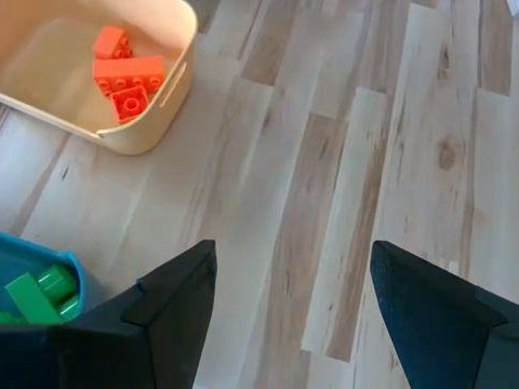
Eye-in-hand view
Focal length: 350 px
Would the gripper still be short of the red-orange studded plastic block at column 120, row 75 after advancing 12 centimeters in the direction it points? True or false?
True.
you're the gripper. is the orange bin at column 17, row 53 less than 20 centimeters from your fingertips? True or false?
False.
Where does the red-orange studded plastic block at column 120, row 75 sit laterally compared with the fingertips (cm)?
Left by 15.3 centimeters.
